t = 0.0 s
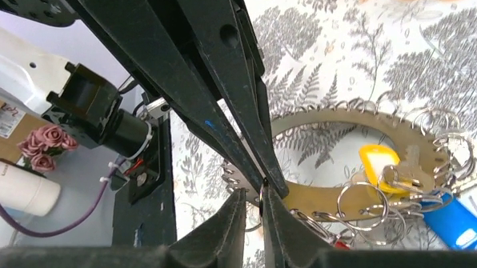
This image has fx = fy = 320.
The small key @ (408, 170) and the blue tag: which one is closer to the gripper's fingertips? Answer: The small key.
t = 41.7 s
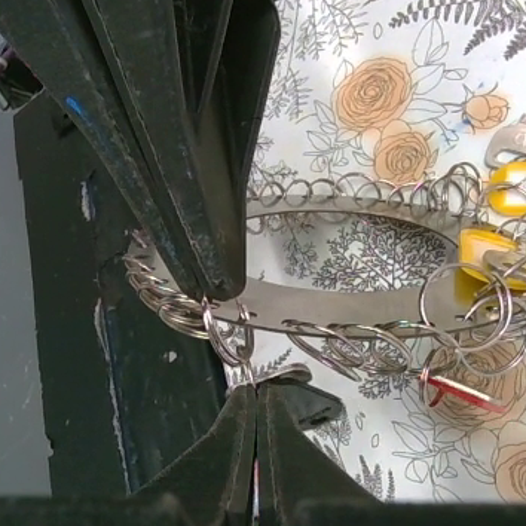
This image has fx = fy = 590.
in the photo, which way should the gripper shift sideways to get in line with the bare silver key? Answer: Right.
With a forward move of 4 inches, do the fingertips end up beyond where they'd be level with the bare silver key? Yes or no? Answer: No.
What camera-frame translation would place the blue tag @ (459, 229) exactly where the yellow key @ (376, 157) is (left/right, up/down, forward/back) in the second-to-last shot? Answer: 1.5 inches to the left, 1.5 inches up, 0.6 inches forward.
